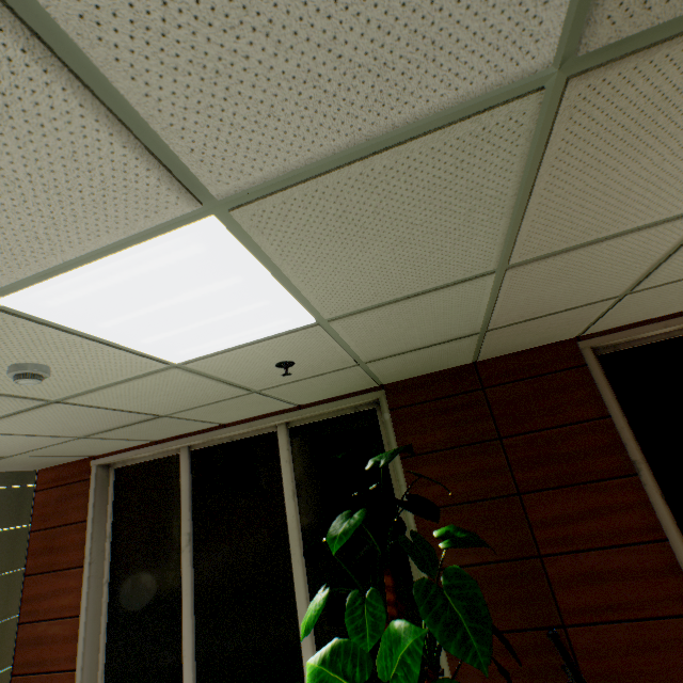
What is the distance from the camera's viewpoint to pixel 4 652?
13.1ft

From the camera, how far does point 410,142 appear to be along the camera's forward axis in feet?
3.18

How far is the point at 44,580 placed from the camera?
4.26 m

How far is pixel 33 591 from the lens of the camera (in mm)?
4250

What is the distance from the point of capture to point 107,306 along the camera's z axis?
1.44 meters

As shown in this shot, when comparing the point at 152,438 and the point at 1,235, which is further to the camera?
the point at 152,438

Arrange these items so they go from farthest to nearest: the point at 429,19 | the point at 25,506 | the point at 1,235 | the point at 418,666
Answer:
the point at 25,506 > the point at 418,666 > the point at 1,235 > the point at 429,19

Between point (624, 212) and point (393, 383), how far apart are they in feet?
8.48

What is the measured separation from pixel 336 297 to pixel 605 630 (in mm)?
3428

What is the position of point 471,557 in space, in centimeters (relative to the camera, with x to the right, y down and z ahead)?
(118, 196, 310)

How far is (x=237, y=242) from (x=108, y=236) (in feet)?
1.29

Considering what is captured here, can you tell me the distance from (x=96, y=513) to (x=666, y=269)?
624 centimetres

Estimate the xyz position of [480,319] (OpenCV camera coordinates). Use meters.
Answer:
(0.99, -0.15, 2.42)

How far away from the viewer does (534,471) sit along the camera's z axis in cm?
316

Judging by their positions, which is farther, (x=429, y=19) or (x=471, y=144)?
(x=471, y=144)

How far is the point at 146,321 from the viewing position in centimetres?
161

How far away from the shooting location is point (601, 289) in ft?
7.57

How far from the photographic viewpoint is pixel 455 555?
313cm

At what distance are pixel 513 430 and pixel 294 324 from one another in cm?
256

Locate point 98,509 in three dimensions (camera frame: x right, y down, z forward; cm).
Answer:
(-312, 216, 439)

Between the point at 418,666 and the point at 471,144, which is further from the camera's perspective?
the point at 418,666

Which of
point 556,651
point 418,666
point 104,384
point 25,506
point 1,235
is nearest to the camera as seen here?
point 1,235

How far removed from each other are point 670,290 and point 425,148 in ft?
9.08
